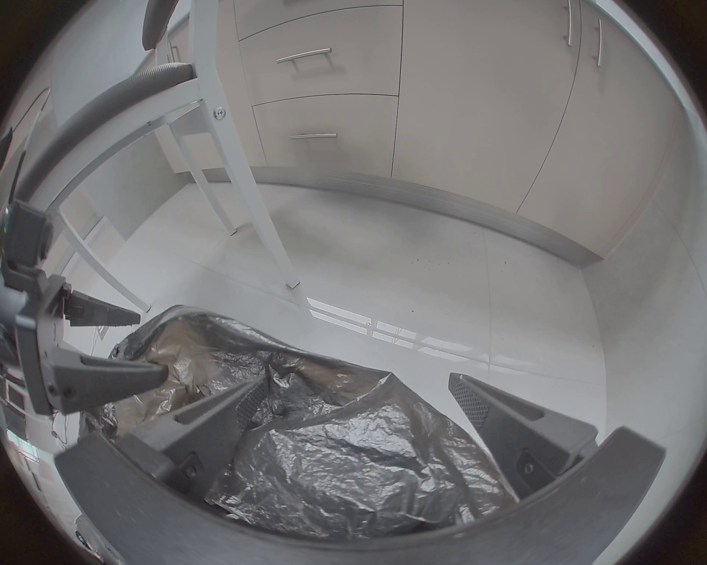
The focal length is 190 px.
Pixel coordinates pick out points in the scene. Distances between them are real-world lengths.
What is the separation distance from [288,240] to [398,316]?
36.9 centimetres

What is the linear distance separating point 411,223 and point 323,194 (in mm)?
337

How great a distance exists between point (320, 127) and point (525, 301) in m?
0.73

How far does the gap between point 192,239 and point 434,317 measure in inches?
32.21

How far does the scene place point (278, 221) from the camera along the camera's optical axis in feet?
1.90

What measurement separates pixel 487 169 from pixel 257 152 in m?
0.73

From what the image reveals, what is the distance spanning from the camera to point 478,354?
0.33 m

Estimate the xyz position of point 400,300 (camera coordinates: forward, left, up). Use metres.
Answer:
(0.411, -0.104, -0.038)

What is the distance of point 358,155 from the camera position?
1.580 feet

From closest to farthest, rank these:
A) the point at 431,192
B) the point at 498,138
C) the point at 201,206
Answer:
the point at 498,138 < the point at 431,192 < the point at 201,206

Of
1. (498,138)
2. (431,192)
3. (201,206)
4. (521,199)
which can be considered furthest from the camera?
(201,206)

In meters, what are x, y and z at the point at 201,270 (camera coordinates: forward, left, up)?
(0.475, 0.454, 0.037)

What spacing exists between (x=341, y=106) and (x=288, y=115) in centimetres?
17.1

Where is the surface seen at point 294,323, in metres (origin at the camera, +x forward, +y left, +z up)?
(0.385, 0.122, -0.083)

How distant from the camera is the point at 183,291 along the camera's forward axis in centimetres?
43.4

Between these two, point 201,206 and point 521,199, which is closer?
point 521,199

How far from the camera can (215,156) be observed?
61.5cm

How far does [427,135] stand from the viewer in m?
0.37

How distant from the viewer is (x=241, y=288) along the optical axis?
17.17 inches

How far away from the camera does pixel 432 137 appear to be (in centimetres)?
37.2

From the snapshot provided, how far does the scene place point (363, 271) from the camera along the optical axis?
0.46 metres

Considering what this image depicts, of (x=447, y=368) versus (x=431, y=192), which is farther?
(x=431, y=192)

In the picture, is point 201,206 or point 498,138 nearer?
point 498,138
